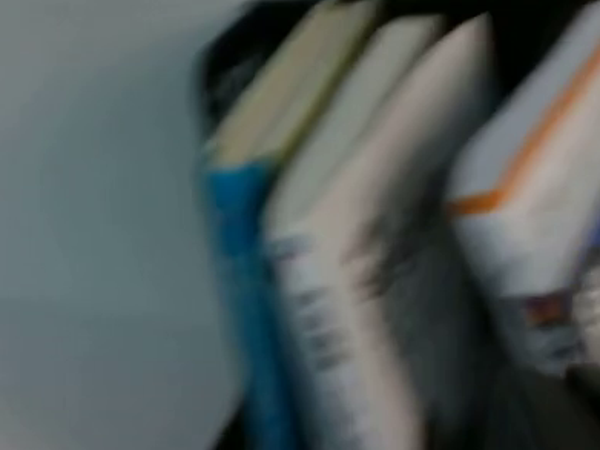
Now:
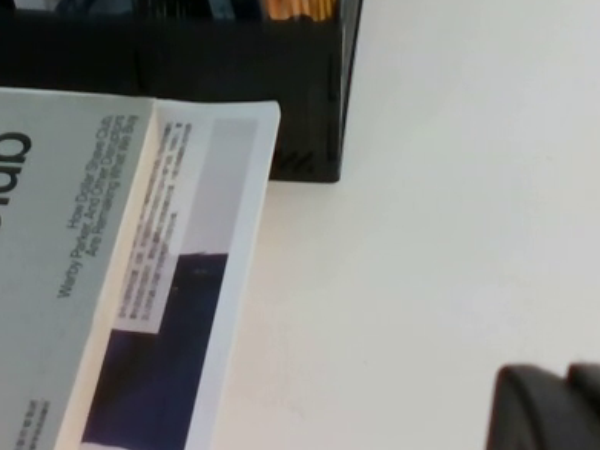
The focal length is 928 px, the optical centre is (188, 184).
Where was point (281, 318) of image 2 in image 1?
out of view
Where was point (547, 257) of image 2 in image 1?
out of view
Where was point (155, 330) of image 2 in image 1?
out of view
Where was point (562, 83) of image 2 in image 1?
out of view
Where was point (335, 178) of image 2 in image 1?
out of view
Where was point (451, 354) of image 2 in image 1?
out of view
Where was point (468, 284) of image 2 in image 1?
out of view
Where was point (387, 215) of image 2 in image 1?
out of view
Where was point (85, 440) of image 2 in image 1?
out of view
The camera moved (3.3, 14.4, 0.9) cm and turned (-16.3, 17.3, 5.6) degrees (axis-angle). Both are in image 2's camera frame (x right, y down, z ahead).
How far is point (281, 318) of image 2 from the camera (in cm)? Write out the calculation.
In image 1: out of view, so can't triangulate
Estimated depth ≈ 38.0 cm
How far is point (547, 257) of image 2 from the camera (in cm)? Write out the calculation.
In image 1: out of view, so can't triangulate
Estimated depth ≈ 38.8 cm
